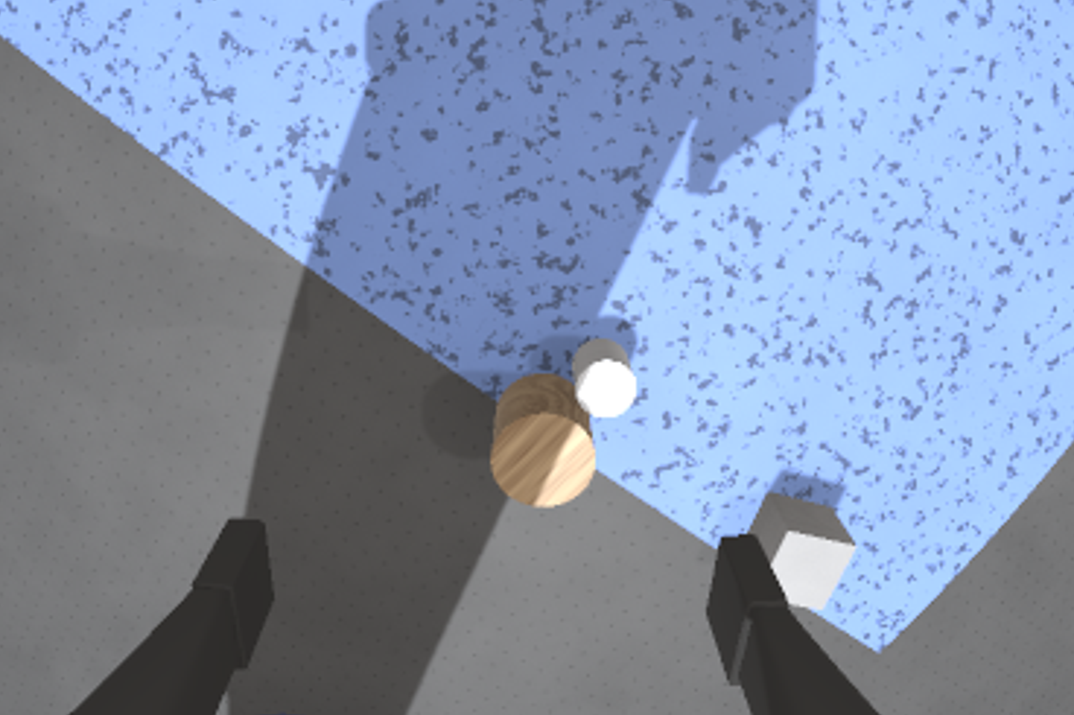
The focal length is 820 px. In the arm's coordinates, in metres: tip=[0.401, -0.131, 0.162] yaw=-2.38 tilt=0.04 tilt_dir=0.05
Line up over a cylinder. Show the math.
Cylinder: pixel (541, 442)
Going straight down, the gripper lands at: (511, 326)
Offset right in the image ≈ 0.012 m
Offset up in the image ≈ -0.028 m
Image right, in the arm's axes = (cos(yaw), sin(yaw)) = (cos(-2.38), sin(-2.38)) = (-0.724, -0.690)
Image up, in the arm's axes = (-sin(yaw), cos(yaw)) = (0.690, -0.724)
Move = offset right · image right + offset up · image up = 0.012 · (-0.724, -0.690) + (-0.028) · (0.690, -0.724) = (-0.028, 0.012) m
Goal = tip + move = (0.401, -0.131) + (-0.028, 0.012) = (0.373, -0.119) m
Distance to move = √((-0.028)² + 0.012²) = 0.030 m
Lined up to begin with (within 0.02 m)? 0.030 ≥ 0.02, so no
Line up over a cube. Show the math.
Cube: pixel (804, 547)
Going straight down, the gripper lands at: (511, 326)
Offset right in the image ≈ 0.113 m
Offset up in the image ≈ -0.073 m
Image right, in the arm's axes = (cos(yaw), sin(yaw)) = (cos(-2.38), sin(-2.38)) = (-0.724, -0.690)
Image up, in the arm's axes = (-sin(yaw), cos(yaw)) = (0.690, -0.724)
Move = offset right · image right + offset up · image up = 0.113 · (-0.724, -0.690) + (-0.073) · (0.690, -0.724) = (-0.132, -0.025) m
Goal = tip + move = (0.401, -0.131) + (-0.132, -0.025) = (0.269, -0.156) m
Distance to move = √((-0.132)² + (-0.025)²) = 0.134 m
Lined up to begin with (within 0.02 m)? 0.134 ≥ 0.02, so no
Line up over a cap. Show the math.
Cap: pixel (602, 377)
Going straight down, the gripper lands at: (511, 326)
Offset right in the image ≈ 0.032 m
Offset up in the image ≈ -0.010 m
Image right, in the arm's axes = (cos(yaw), sin(yaw)) = (cos(-2.38), sin(-2.38)) = (-0.724, -0.690)
Image up, in the arm's axes = (-sin(yaw), cos(yaw)) = (0.690, -0.724)
Move = offset right · image right + offset up · image up = 0.032 · (-0.724, -0.690) + (-0.010) · (0.690, -0.724) = (-0.030, -0.015) m
Goal = tip + move = (0.401, -0.131) + (-0.030, -0.015) = (0.371, -0.146) m
Distance to move = √((-0.030)² + (-0.015)²) = 0.034 m
Lined up to begin with (within 0.02 m)? 0.034 ≥ 0.02, so no
